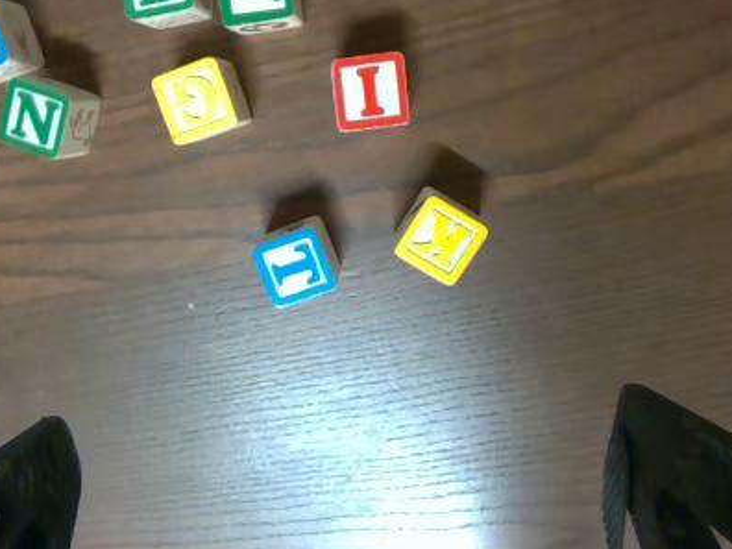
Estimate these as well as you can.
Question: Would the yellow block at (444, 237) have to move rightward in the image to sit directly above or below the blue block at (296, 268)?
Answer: no

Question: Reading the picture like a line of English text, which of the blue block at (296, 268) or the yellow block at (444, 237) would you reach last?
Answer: the yellow block

